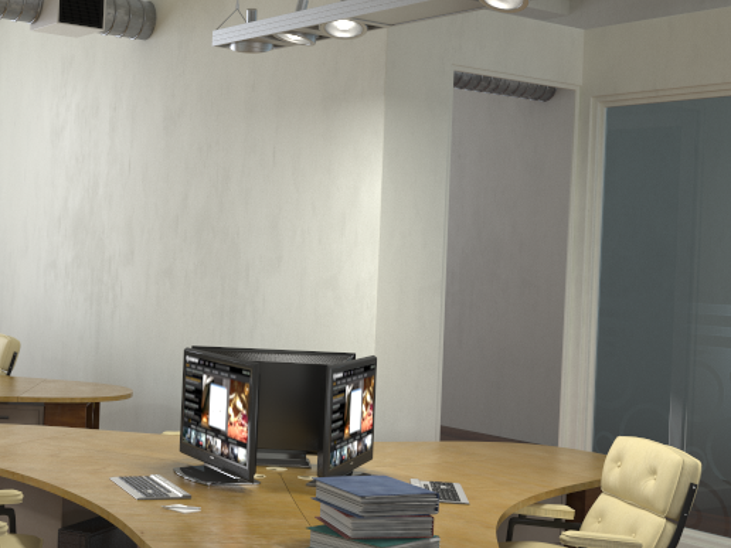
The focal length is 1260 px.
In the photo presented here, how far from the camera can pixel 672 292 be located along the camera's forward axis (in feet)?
27.5

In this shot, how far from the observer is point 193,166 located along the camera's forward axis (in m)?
9.37

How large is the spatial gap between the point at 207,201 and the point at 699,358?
11.6 ft

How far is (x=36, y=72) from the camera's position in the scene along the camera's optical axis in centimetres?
1151

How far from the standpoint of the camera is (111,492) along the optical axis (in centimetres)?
514

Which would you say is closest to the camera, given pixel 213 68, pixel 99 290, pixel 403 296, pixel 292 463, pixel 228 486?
pixel 228 486

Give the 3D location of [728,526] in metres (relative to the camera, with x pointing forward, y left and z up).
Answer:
(8.05, -2.19, -1.54)

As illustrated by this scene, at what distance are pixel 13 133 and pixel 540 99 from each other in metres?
5.28

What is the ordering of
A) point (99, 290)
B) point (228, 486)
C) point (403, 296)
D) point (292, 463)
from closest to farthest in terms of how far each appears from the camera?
1. point (228, 486)
2. point (292, 463)
3. point (403, 296)
4. point (99, 290)

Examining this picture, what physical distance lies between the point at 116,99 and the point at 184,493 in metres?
5.85

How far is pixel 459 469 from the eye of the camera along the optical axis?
6313 millimetres

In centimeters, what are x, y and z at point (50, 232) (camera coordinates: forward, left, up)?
(1119, 287, 37)

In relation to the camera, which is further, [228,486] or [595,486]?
[595,486]

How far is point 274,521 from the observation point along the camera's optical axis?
4.77 meters

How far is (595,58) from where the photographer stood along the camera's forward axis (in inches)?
347

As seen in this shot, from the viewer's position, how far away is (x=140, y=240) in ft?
32.6

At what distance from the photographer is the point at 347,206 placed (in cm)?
798

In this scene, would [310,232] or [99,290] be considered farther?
[99,290]

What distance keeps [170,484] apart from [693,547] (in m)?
4.09

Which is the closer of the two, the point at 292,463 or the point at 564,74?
the point at 292,463

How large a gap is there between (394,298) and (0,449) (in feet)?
9.08

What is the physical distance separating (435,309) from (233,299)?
162cm

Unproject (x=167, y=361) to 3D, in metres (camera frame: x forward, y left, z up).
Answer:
(9.57, 1.52, -0.68)
